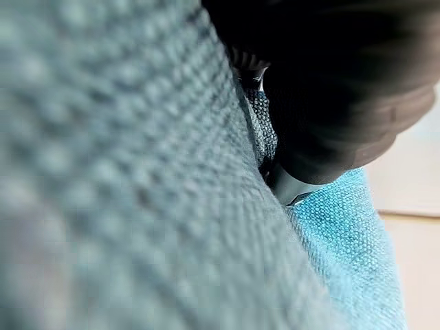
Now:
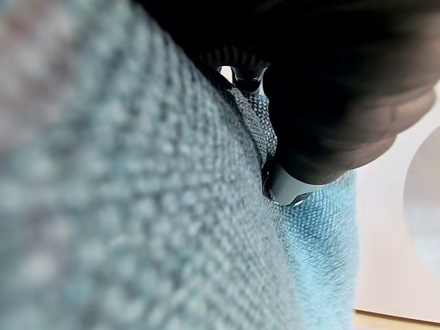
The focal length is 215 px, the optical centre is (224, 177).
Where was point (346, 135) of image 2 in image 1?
on the gripper
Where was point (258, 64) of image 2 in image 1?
on the gripper
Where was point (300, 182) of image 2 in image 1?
on the gripper
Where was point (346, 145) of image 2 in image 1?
on the gripper
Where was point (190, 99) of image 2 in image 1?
moved
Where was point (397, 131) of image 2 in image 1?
on the gripper
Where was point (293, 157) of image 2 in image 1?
on the gripper
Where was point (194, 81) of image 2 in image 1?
moved
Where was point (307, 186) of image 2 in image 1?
on the gripper
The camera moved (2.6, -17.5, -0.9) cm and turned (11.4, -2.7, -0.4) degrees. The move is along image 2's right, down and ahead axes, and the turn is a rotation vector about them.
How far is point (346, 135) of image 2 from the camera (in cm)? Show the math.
In image 1: it moves with the camera, so can't triangulate
Depth by eye ≈ 6.0 cm
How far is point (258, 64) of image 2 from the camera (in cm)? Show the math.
In image 1: it moves with the camera, so can't triangulate
Depth by eye ≈ 9.1 cm
